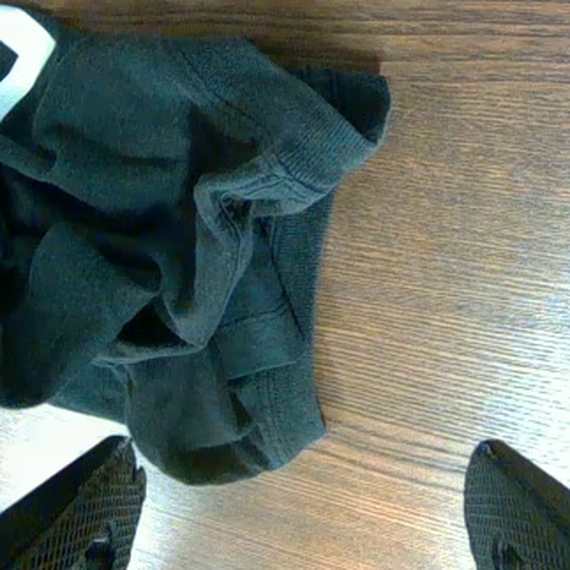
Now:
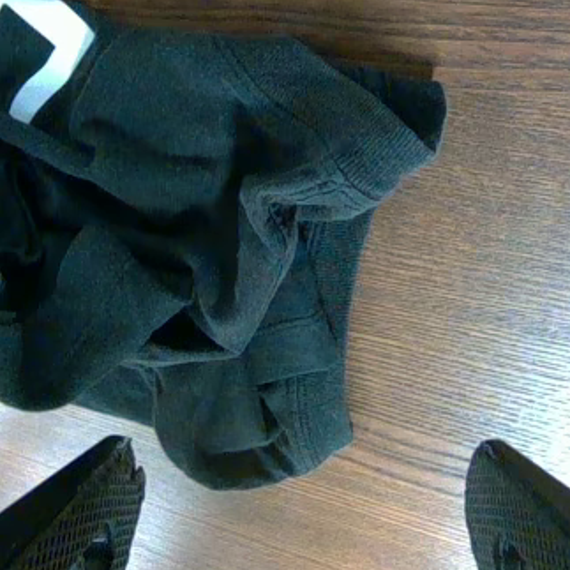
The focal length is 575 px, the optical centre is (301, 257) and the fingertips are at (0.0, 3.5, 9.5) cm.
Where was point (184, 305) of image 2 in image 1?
[149, 301]
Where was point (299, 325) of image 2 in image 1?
[264, 319]
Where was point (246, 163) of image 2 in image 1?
[203, 162]
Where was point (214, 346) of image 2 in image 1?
[177, 341]
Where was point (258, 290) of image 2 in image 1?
[214, 283]
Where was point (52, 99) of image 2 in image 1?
[16, 107]
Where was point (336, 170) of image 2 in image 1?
[277, 163]
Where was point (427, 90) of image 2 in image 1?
[371, 85]
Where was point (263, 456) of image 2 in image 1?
[239, 451]
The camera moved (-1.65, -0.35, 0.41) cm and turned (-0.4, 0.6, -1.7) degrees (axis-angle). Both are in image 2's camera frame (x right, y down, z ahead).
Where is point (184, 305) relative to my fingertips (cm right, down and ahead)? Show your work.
Match in image 1: (149, 301)
Lens distortion: small
Without the rotation = (149, 301) rotated by (0.4, -0.6, 1.7) degrees = (141, 292)
Disparity in x = 141 - 184 = -43 px
Pixels from centre = 141 - 301 = -160 px
Depth = (focal length * move right - pixels from centre * move ahead) / disparity = (575 * (-1.65) - (-160) * 0.41) / (-43) = (-948.75 - (-65.6)) / (-43) = -883.15 / (-43) = 20.5 cm
Right of the camera = (x - centre x) * depth / focal length = (184 - 301) * 20.5 / 575 = -4.2 cm
Down from the camera = (y - centre y) * depth / focal length = (305 - 257) * 20.5 / 575 = 1.7 cm
Offset = (right, down, depth) - fingertips = (-4.2, 1.7, 20.5) - (0.0, 3.5, 9.5) = (-4.2, -1.8, 11.0) cm
Would the fingertips close on that exact spot? no
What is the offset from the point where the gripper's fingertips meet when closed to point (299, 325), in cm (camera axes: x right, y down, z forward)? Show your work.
Match in image 1: (264, 319)
Lens distortion: small
Without the rotation = (264, 319) rotated by (0.4, -0.6, 1.7) degrees = (256, 314)
Disparity in x = 256 - 299 = -43 px
Pixels from centre = 256 - 301 = -45 px
Depth = (focal length * move right - pixels from centre * move ahead) / disparity = (575 * (-1.65) - (-45) * 0.41) / (-43) = (-948.75 - (-18.45)) / (-43) = -930.3 / (-43) = 21.6 cm
Right of the camera = (x - centre x) * depth / focal length = (299 - 301) * 21.6 / 575 = -0.1 cm
Down from the camera = (y - centre y) * depth / focal length = (325 - 257) * 21.6 / 575 = 2.6 cm
Offset = (right, down, depth) - fingertips = (-0.1, 2.6, 21.6) - (0.0, 3.5, 9.5) = (-0.1, -0.9, 12.1) cm
Would the fingertips close on that exact spot? no
